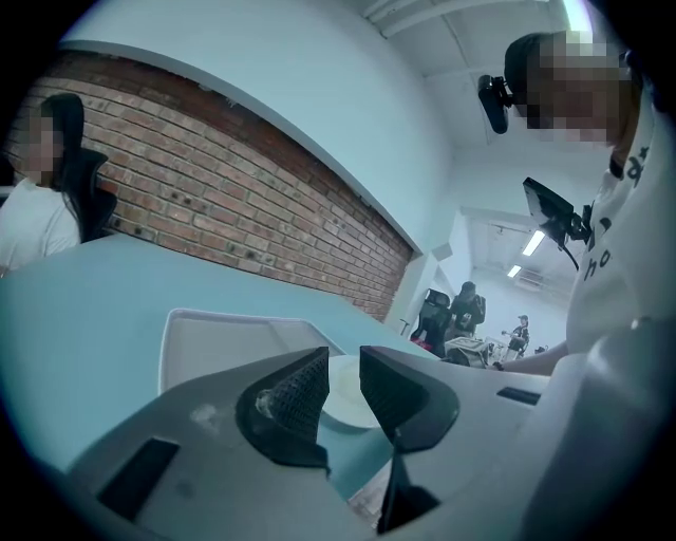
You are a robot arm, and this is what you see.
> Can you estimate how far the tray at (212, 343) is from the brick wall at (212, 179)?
Approximately 0.664 m
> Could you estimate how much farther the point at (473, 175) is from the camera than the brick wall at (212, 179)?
Approximately 0.968 m
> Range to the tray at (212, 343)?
Approximately 0.198 m
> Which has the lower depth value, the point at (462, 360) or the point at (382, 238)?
The point at (462, 360)
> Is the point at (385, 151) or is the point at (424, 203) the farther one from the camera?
The point at (424, 203)
